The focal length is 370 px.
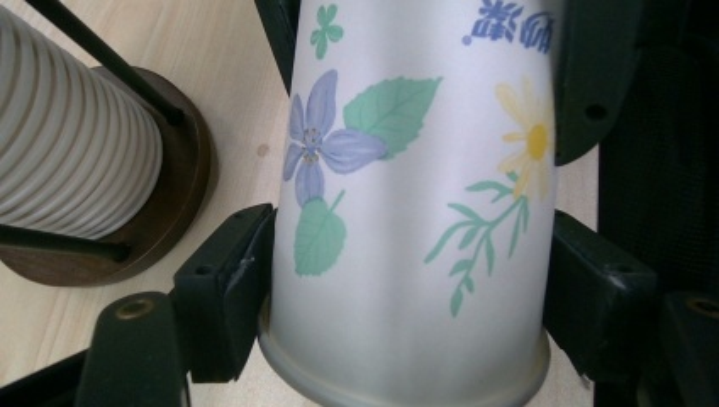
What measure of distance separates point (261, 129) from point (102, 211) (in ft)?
0.24

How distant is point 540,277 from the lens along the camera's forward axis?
0.06 meters

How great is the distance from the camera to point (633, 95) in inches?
8.36

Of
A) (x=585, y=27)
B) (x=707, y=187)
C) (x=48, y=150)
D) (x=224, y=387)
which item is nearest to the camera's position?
(x=585, y=27)

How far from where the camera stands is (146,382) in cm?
4.7

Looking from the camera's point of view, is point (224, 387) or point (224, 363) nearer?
point (224, 363)

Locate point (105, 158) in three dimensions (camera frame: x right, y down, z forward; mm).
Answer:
(-93, -17, 134)

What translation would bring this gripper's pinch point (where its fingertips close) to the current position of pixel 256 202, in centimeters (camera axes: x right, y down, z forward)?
(-5.7, -0.8, 5.5)

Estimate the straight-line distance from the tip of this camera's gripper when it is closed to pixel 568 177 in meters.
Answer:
0.10

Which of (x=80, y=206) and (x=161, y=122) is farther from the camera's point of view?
(x=161, y=122)

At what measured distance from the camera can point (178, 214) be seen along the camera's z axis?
15.8 centimetres

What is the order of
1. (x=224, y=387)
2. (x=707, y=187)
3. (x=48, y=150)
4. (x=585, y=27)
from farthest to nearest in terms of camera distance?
1. (x=707, y=187)
2. (x=224, y=387)
3. (x=48, y=150)
4. (x=585, y=27)

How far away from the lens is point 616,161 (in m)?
0.20

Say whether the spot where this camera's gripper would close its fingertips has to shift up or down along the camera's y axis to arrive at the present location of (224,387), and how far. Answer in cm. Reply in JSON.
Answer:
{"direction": "down", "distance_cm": 6.7}

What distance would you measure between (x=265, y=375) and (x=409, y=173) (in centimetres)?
13.1

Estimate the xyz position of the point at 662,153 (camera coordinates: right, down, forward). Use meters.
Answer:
(0.168, -0.028, 0.202)

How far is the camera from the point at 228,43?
0.633ft

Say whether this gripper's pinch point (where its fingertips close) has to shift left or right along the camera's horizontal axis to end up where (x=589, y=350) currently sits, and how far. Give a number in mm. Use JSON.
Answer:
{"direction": "right", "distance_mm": 29}

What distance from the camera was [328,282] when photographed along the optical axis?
0.180 feet

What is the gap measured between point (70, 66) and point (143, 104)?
1.86 inches

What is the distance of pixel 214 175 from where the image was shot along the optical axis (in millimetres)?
174

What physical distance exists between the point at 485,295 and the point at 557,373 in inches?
4.47

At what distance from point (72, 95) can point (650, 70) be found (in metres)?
0.29

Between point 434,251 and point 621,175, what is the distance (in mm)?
205

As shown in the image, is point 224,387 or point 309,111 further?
point 224,387

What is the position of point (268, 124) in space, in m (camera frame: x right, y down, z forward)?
(-0.044, -0.038, 0.178)

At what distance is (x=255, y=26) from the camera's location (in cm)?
19.5
